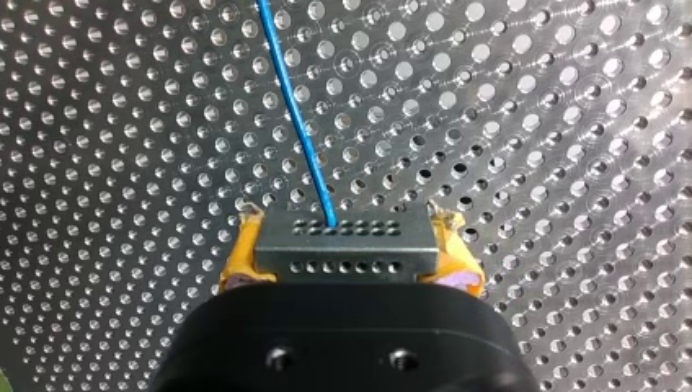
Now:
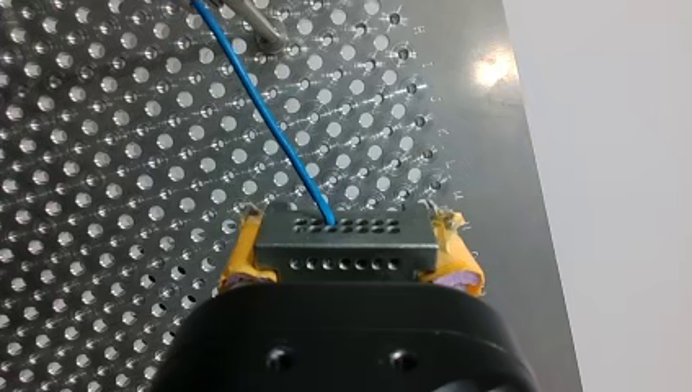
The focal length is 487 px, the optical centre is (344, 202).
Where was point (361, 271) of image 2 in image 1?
moved
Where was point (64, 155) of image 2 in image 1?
out of view
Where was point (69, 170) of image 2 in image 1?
out of view
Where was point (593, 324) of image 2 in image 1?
out of view
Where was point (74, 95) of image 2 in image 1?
out of view
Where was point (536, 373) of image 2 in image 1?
out of view
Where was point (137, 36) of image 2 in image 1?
out of view
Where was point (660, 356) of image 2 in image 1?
out of view
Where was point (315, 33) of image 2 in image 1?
out of view
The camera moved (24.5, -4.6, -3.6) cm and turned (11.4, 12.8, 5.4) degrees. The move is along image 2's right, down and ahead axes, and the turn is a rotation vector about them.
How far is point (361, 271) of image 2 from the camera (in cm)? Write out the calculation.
In image 1: it moved, so can't triangulate
Estimated depth ≈ 11.5 cm
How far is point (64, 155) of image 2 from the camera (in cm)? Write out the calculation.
In image 1: out of view, so can't triangulate
Estimated depth ≈ 29.8 cm
